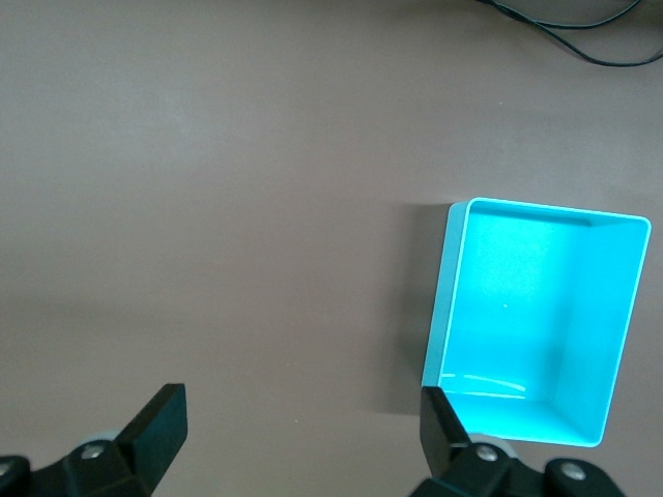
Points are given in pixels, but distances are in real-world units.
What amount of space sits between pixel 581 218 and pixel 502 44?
27.7 centimetres

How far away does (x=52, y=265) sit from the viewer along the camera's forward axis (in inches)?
23.37

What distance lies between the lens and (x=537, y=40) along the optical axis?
1.854 feet

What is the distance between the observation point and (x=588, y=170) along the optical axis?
59.2 cm

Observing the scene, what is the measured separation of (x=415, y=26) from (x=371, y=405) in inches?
22.44

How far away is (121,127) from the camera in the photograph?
0.569 metres

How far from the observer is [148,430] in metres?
0.119

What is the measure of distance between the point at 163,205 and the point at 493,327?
53.4cm

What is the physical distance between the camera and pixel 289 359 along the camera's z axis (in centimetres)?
62.3

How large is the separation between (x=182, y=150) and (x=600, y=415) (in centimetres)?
69.3

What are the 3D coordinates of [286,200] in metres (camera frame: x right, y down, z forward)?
(-0.070, -0.073, 0.588)

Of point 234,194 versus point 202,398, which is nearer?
point 234,194

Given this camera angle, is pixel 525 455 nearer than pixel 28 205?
No

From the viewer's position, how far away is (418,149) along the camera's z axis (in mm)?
583

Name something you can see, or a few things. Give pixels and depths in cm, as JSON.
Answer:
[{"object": "bin", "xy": [440, 300], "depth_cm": 58.1}]

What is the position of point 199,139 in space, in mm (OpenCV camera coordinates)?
(-193, -159, 573)

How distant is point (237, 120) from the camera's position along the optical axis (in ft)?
1.873
